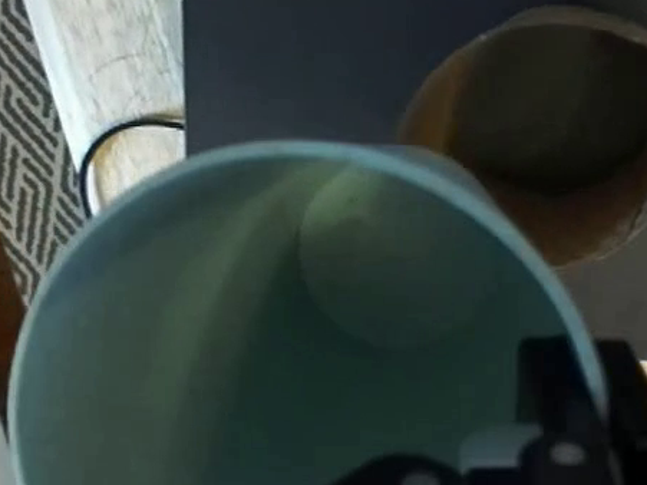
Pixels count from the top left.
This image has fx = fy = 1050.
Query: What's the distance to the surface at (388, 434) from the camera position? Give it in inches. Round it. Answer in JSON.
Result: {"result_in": 9}
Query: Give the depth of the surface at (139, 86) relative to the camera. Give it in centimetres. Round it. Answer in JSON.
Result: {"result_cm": 63}
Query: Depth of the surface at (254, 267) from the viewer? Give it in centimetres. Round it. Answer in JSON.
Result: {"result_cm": 24}
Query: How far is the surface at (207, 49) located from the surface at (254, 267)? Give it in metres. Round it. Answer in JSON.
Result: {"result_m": 0.16}
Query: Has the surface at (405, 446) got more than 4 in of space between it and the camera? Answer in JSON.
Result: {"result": true}
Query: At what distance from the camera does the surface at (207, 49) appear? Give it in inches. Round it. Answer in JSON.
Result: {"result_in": 15}
